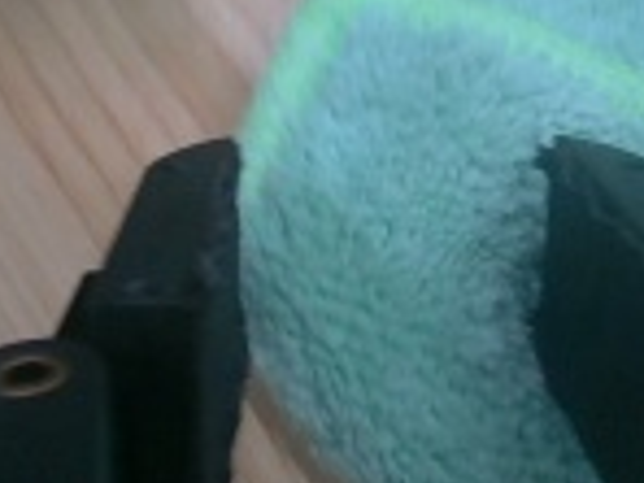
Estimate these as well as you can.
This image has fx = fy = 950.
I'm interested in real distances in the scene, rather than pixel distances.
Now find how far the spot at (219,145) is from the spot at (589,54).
4.3 cm
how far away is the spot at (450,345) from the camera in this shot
9.4 cm
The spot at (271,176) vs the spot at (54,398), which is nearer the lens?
the spot at (54,398)
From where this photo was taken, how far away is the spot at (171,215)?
8.3 cm
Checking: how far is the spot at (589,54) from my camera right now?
10.6 cm
